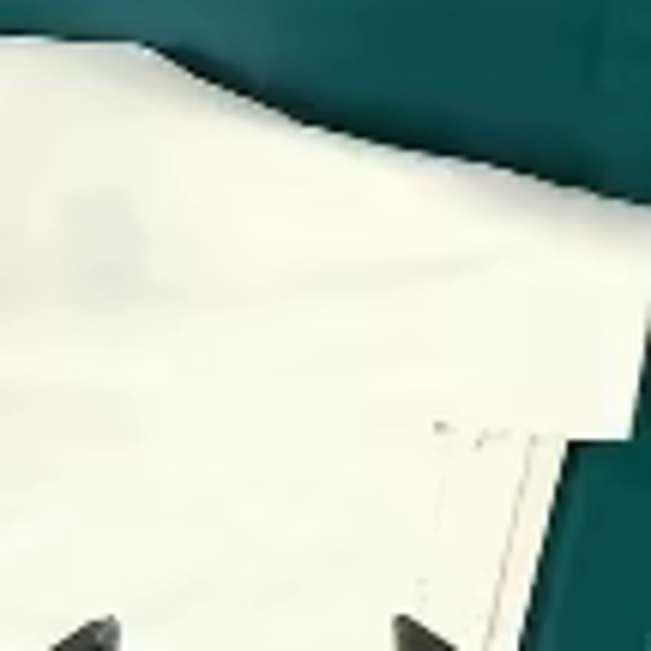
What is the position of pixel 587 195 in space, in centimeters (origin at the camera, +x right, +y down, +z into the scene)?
(5.6, -2.8, 31.2)

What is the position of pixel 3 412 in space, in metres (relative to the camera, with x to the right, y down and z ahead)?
(-0.084, 0.023, 0.356)

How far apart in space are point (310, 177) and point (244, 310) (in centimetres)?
3.5

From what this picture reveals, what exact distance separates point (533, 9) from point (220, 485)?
13.4cm

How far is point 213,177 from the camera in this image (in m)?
0.32

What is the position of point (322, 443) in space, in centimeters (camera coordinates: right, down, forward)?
(-0.1, 2.9, 34.1)

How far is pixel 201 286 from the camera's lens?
0.33 meters

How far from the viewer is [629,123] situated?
1.037 feet

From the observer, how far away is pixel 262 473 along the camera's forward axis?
34.5cm

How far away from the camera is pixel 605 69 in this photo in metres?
0.32

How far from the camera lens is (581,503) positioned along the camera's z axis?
32.8 centimetres

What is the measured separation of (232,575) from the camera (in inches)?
13.73

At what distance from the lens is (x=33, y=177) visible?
13.20 inches

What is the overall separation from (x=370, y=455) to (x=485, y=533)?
33 millimetres

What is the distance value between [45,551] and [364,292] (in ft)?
0.38

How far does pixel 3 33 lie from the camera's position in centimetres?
34.2

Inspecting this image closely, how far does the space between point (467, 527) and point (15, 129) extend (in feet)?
0.48

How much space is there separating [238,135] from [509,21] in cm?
6.4
